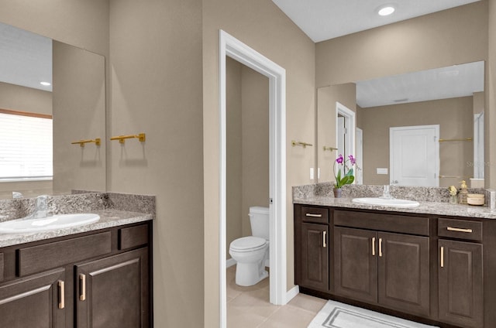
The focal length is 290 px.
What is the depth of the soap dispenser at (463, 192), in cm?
242.8
